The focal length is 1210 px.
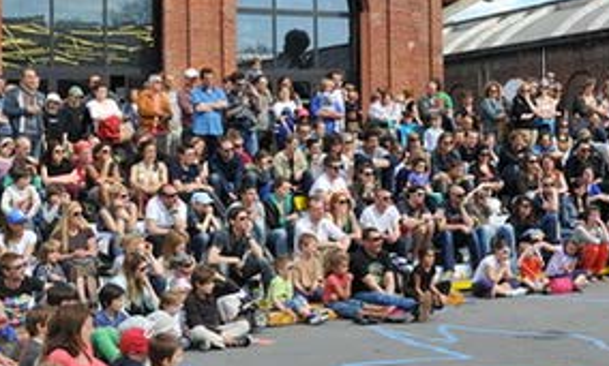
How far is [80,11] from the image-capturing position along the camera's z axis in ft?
74.1

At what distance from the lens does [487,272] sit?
49.7ft

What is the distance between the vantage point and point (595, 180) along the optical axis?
1807 centimetres

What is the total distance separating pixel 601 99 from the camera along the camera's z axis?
21145mm

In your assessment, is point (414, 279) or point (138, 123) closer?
point (414, 279)

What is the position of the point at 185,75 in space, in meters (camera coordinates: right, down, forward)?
(-2.02, -1.83, 20.84)

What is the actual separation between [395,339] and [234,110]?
6.90m

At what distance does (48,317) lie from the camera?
9.11 m

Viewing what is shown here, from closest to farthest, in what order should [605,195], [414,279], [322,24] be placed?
1. [414,279]
2. [605,195]
3. [322,24]

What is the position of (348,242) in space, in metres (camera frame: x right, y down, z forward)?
(0.54, 0.73, 14.95)

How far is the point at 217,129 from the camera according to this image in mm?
17974

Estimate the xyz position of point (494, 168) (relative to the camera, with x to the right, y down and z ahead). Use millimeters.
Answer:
(2881, -220, 18293)

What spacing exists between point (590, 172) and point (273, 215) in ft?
16.4

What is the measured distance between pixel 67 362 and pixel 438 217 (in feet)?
27.3

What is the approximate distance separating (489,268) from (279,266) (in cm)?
279

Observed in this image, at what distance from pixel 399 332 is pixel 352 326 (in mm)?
752

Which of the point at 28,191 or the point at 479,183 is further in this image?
the point at 479,183

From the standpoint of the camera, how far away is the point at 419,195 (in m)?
16.1

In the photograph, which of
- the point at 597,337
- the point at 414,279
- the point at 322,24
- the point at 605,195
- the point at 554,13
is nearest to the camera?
the point at 597,337

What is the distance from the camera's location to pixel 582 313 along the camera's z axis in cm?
1334

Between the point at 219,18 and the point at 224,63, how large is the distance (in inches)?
34.2

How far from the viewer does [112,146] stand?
687 inches

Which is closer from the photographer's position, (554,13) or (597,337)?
(597,337)
